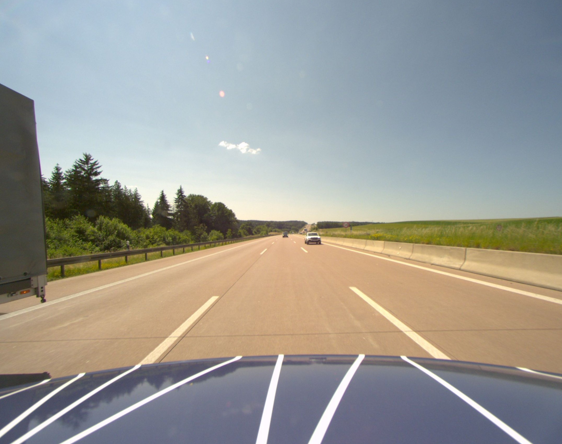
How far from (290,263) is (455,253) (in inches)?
282

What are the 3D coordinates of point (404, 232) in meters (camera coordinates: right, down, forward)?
(7.79, 0.70, 14.99)

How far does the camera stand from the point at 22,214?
9.42ft

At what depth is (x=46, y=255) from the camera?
10.2ft

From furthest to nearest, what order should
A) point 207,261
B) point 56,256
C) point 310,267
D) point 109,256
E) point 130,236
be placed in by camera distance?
1. point 130,236
2. point 207,261
3. point 109,256
4. point 310,267
5. point 56,256

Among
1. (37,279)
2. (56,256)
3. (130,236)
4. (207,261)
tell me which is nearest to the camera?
(37,279)

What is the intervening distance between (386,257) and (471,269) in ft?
20.8

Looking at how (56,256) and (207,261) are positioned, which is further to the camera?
(207,261)

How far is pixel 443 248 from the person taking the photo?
1008 centimetres

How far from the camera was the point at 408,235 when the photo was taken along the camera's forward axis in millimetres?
14176

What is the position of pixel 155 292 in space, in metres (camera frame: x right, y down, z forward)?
(-3.75, 2.11, 7.02)

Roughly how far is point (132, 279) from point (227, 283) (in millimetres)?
4278

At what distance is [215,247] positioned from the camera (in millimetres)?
29378

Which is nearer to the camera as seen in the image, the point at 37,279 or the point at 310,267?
the point at 37,279

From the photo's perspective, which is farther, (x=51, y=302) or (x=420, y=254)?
(x=420, y=254)

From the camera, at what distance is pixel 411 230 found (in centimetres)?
1420

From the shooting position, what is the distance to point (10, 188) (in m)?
2.80

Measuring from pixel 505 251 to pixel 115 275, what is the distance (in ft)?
48.5

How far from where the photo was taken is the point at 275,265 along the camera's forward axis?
39.4 ft

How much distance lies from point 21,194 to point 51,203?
36cm

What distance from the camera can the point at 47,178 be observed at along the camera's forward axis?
320cm

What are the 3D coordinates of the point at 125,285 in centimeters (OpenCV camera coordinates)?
(-538, 221, 816)

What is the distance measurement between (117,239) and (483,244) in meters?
50.6
